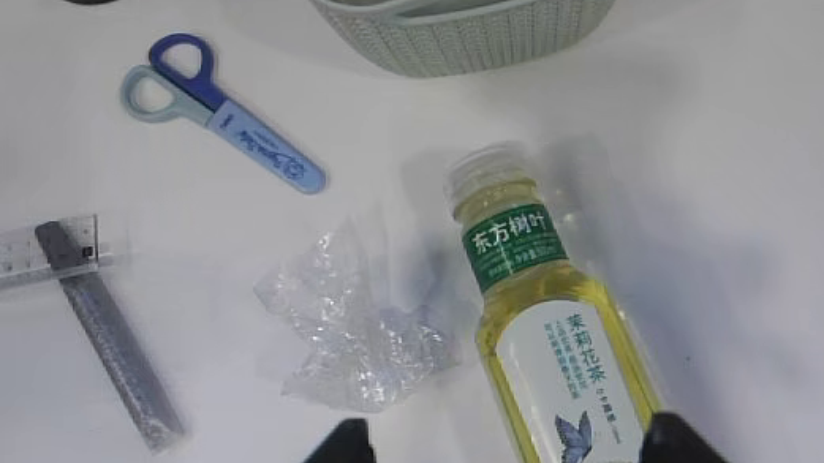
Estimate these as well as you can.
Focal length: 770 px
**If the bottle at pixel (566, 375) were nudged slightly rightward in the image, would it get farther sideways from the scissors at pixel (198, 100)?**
yes

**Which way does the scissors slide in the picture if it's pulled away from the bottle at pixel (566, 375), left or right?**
left

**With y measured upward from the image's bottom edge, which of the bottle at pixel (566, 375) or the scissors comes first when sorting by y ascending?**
the bottle

